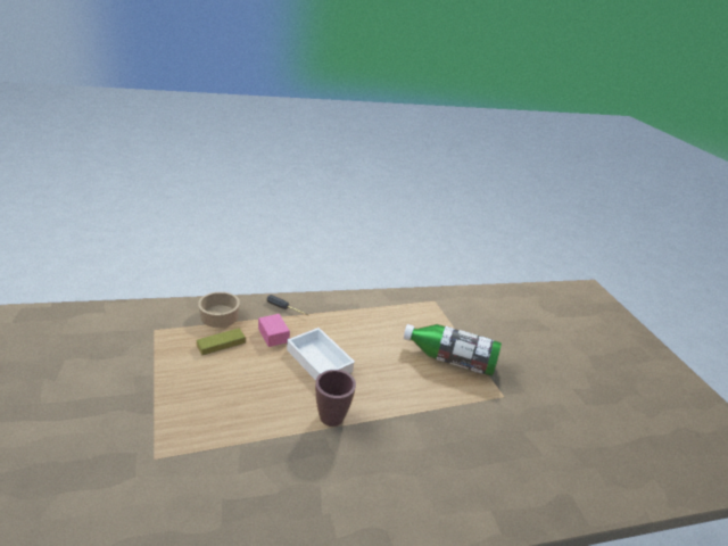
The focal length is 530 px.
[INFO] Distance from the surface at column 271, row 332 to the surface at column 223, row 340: 88 mm
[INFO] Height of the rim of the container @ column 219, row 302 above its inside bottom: 30 mm
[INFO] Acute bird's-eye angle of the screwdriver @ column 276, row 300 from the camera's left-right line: 28°
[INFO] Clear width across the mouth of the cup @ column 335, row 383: 55 mm
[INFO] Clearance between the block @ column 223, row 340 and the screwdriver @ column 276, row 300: 109 mm
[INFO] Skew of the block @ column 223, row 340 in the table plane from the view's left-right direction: 33°
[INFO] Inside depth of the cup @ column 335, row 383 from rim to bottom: 74 mm
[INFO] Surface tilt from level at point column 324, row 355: 1°
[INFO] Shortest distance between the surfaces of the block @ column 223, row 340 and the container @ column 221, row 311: 30 mm
